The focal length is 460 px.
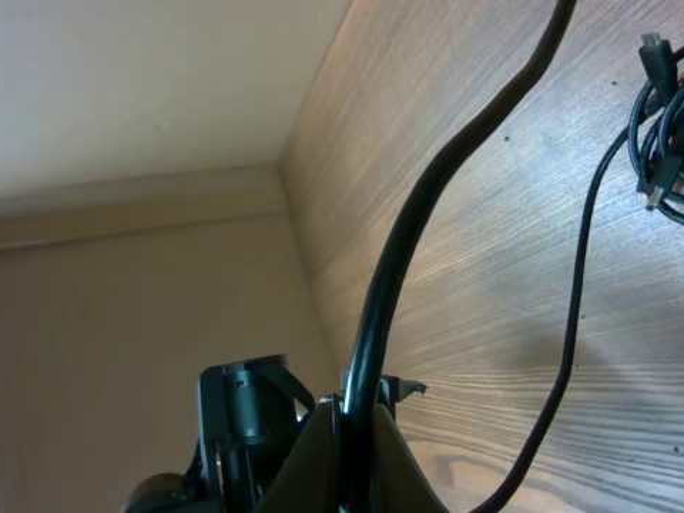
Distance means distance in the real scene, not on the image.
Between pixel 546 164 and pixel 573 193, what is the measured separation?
0.035 metres

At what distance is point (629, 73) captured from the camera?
30.6 centimetres

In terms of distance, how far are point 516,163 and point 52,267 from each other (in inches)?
32.16

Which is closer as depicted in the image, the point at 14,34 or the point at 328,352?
the point at 14,34

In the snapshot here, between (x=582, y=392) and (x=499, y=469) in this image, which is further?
(x=499, y=469)

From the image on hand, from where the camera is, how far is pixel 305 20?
0.629 meters

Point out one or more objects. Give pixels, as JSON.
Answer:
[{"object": "thick black cable", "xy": [399, 271]}, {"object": "thinner strand", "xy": [573, 298]}]

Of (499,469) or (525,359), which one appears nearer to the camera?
(525,359)

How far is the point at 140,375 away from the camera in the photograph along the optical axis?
85.4cm

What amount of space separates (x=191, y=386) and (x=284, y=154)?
49.4 centimetres

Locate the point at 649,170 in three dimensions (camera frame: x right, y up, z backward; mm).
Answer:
(185, 52, -272)

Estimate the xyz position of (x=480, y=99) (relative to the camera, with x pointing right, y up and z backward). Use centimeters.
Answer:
(13.2, 14.9, -43.4)

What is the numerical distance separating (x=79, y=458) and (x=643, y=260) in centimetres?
88.8

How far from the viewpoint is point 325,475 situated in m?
0.064

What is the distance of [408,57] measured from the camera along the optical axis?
52.3 cm

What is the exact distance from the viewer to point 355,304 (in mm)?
791

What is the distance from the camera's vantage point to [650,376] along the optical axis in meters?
0.335

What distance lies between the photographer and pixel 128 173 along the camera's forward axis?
0.878 m
